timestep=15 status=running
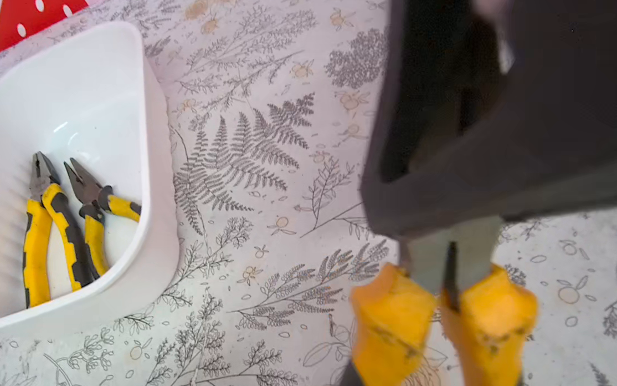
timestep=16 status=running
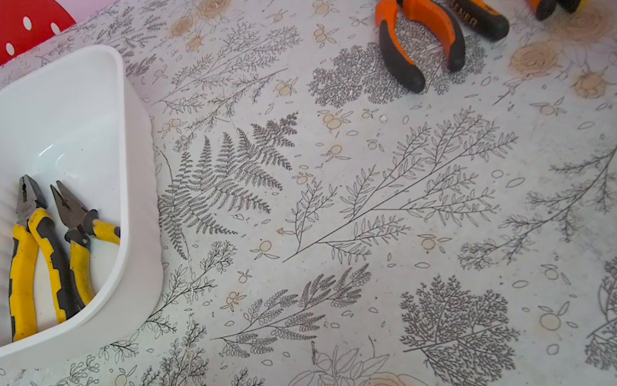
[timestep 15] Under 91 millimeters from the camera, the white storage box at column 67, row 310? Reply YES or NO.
NO

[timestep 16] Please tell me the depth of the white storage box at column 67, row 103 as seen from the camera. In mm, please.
about 336 millimeters

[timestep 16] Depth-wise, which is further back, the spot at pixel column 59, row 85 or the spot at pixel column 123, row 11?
the spot at pixel column 123, row 11

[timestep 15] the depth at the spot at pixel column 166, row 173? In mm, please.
about 269 millimeters

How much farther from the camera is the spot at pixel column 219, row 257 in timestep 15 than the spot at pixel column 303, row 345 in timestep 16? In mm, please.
40 millimeters

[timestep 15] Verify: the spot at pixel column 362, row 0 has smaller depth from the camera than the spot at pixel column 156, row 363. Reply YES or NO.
NO

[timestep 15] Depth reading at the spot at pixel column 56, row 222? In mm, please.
about 278 millimeters

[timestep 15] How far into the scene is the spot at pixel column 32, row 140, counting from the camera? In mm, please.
about 340 millimeters

